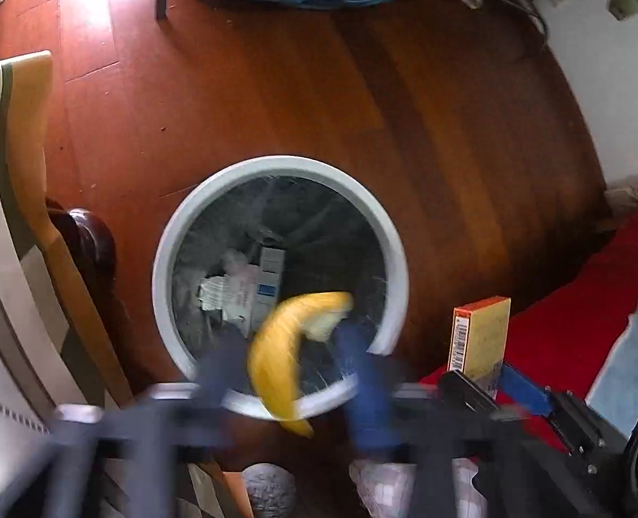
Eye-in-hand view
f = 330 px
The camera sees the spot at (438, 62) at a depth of 75 centimeters.
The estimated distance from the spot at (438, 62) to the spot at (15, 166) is 94 centimeters.
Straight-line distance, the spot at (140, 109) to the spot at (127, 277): 31 centimeters.
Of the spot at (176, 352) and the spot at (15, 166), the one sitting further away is the spot at (176, 352).
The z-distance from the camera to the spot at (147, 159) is 50 centimeters.
